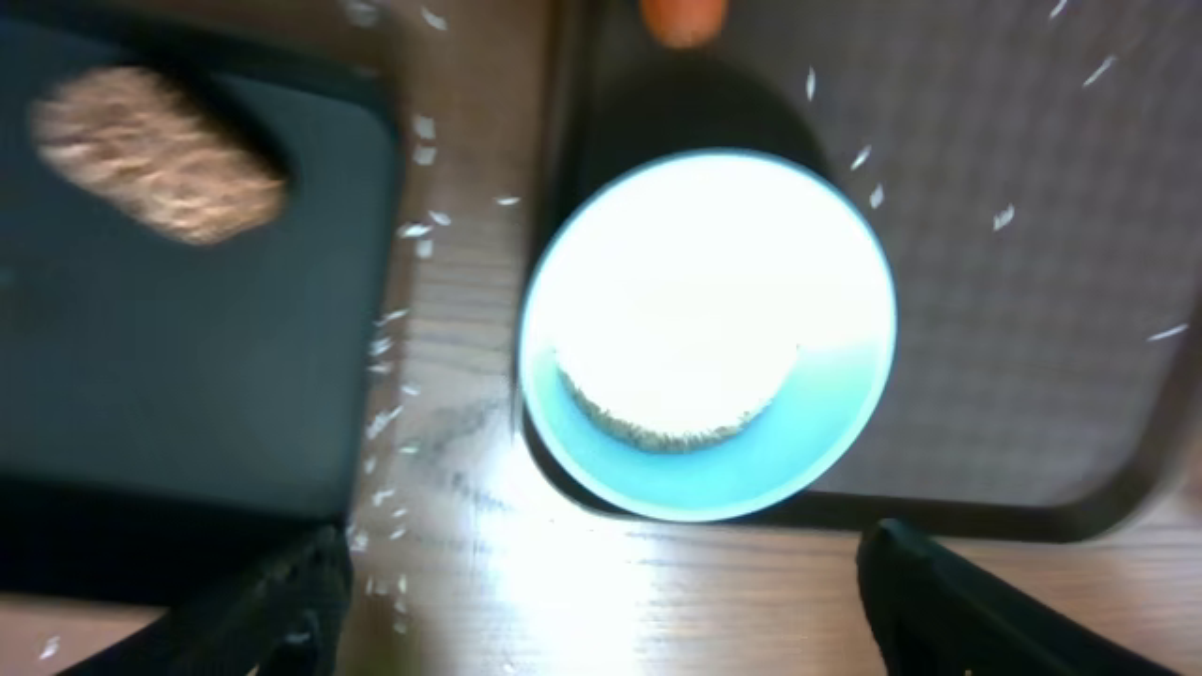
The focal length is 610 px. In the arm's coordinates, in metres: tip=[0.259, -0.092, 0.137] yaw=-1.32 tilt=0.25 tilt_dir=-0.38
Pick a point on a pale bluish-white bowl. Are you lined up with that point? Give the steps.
Pale bluish-white bowl: pixel (720, 481)
Where the gripper would land: (552, 353)
Offset right in the image ~ 0.060 m
Offset up in the image ~ -0.048 m
Image right, in the arm's axes = (cos(yaw), sin(yaw)) = (cos(-1.32), sin(-1.32)) = (0.248, -0.969)
Image up, in the arm's axes = (-sin(yaw), cos(yaw)) = (0.969, 0.248)
Move = offset right * image right + offset up * image up = 0.060 * (0.248, -0.969) + (-0.048) * (0.969, 0.248) = (-0.032, -0.070) m
Target = tip + move = (0.259, -0.092) + (-0.032, -0.070) = (0.227, -0.162) m
Length of the move = sqrt((-0.032)**2 + (-0.070)**2) = 0.077 m
Lined up (within 0.02 m)? 0.077 >= 0.02, so no
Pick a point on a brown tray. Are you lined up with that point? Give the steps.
Brown tray: pixel (1020, 444)
Where the gripper would land: (552, 353)
Offset right in the image ~ 0.213 m
Offset up in the image ~ -0.057 m
Image right, in the arm's axes = (cos(yaw), sin(yaw)) = (cos(-1.32), sin(-1.32)) = (0.248, -0.969)
Image up, in the arm's axes = (-sin(yaw), cos(yaw)) = (0.969, 0.248)
Move = offset right * image right + offset up * image up = 0.213 * (0.248, -0.969) + (-0.057) * (0.969, 0.248) = (-0.002, -0.221) m
Target = tip + move = (0.259, -0.092) + (-0.002, -0.221) = (0.257, -0.313) m
Length of the move = sqrt((-0.002)**2 + (-0.221)**2) = 0.221 m
Lined up (within 0.02 m)? 0.221 >= 0.02, so no
